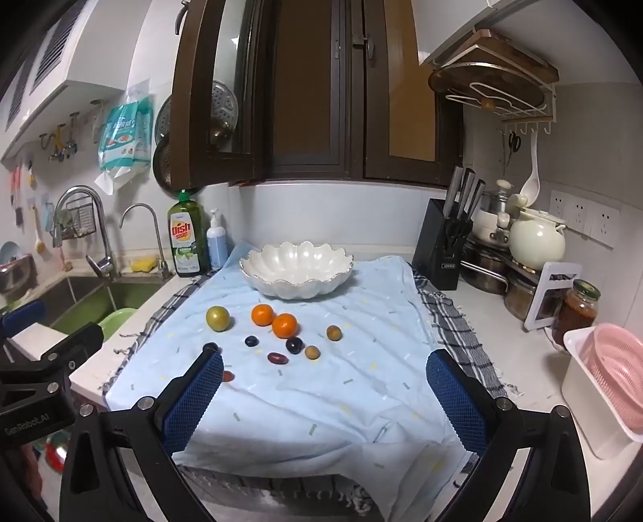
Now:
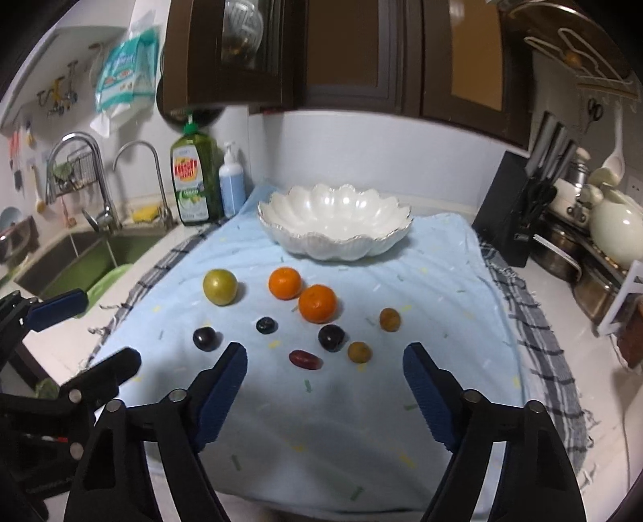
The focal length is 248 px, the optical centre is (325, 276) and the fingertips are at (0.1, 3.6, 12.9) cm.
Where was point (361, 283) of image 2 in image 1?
[315, 313]
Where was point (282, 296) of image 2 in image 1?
[261, 323]
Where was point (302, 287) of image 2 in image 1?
[274, 317]
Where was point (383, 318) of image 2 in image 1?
[329, 332]
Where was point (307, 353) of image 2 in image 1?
[278, 354]
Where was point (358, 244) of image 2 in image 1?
[311, 285]
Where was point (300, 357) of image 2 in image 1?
[274, 356]
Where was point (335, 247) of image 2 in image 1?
[296, 288]
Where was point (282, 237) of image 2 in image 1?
[259, 284]
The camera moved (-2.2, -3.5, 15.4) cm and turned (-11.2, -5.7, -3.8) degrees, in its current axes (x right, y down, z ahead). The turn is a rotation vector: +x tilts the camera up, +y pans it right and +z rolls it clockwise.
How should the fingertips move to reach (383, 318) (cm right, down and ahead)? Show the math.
In image 1: (329, 332)
Lens distortion: small
Corrected for the turn = (329, 332) rotated by (11.2, 5.7, 3.8) degrees = (351, 284)
Disparity in y = 284 − 318 = -34 px
Pixels from centre = 284 − 276 = 8 px
Depth = (focal length × move down − pixels from centre × move ahead) ÷ disparity = (248 × (-3.5) − 8 × 15.4) ÷ (-34) = (-868 − 123.2) ÷ (-34) = -991.2 ÷ (-34) = 29.2 cm
Right of the camera ≈ 7.1 cm
Down from the camera ≈ 5.1 cm
From the fingertips = (right, down, depth) − fingertips = (7.1, 5.1, 29.2) − (0.1, 3.6, 12.9) = (7.0, 1.5, 16.3) cm
Between the fingers? no
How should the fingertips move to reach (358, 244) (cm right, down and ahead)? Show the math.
In image 1: (311, 285)
Lens distortion: small
Corrected for the turn = (311, 285) rotated by (11.2, 5.7, 3.8) degrees = (337, 236)
Disparity in x = 337 − 358 = -21 px
Pixels from centre = 337 − 325 = 12 px
Depth = (focal length × move right − pixels from centre × move ahead) ÷ disparity = (248 × (-2.2) − 12 × 15.4) ÷ (-21) = (-545.6 − 184.8) ÷ (-21) = -730.4 ÷ (-21) = 34.8 cm
Right of the camera = (x − centre x) × depth ÷ focal length = (358 − 325) × 34.8 ÷ 248 = 4.6 cm
Down from the camera = (y − centre y) × depth ÷ focal length = (244 − 276) × 34.8 ÷ 248 = -4.5 cm
From the fingertips = (right, down, depth) − fingertips = (4.6, -4.5, 34.8) − (0.1, 3.6, 12.9) = (4.5, -8.1, 21.9) cm
Between the fingers? no
